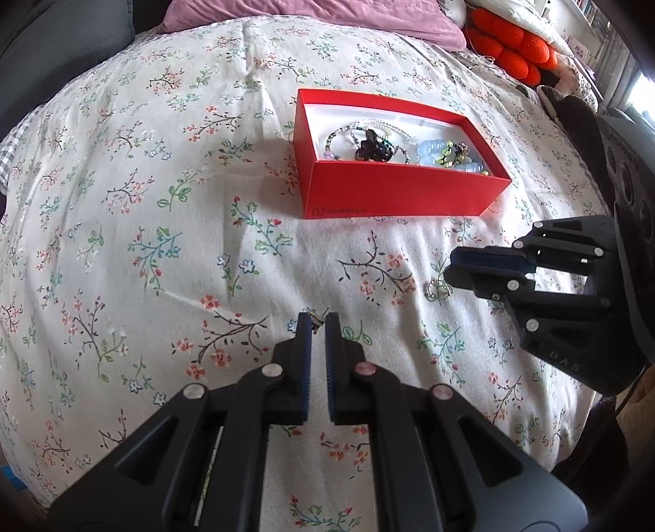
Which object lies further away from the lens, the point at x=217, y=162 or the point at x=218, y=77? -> The point at x=218, y=77.
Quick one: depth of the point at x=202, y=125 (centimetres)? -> 20.6 centimeters.
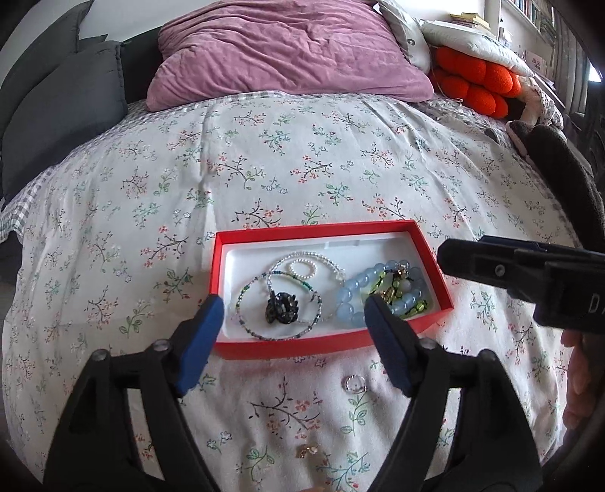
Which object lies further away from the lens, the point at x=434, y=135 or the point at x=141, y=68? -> The point at x=141, y=68.
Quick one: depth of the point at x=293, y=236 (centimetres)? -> 19.5 centimeters.
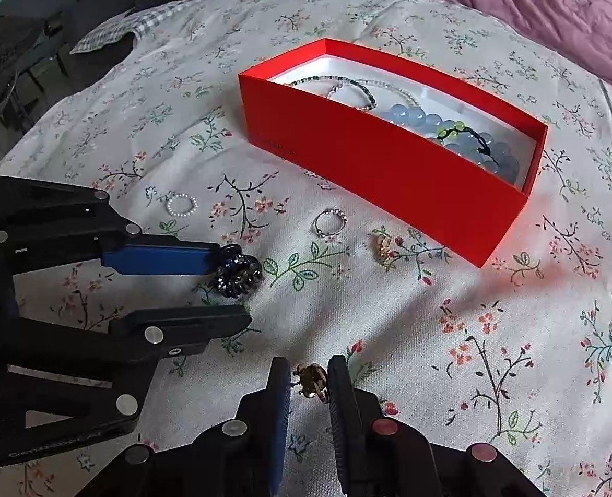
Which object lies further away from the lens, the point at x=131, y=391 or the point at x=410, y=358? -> The point at x=410, y=358.
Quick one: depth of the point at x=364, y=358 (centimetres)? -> 13.3 centimeters.
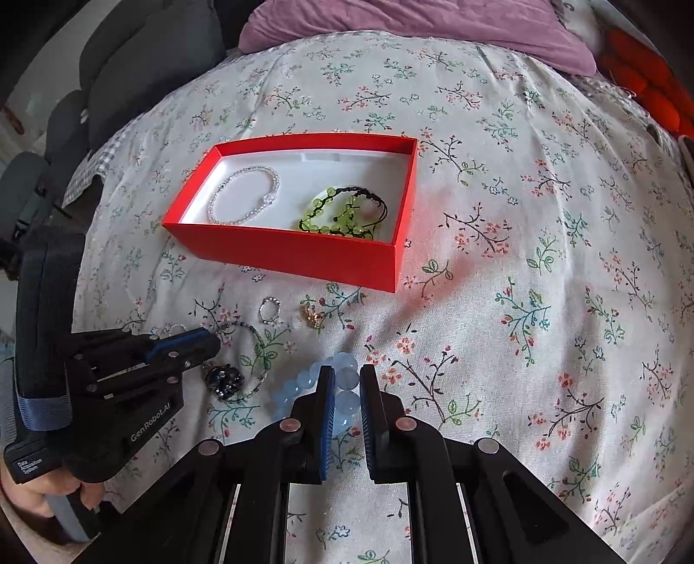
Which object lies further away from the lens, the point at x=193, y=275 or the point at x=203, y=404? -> The point at x=193, y=275.
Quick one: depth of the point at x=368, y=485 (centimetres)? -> 13.1 centimeters.
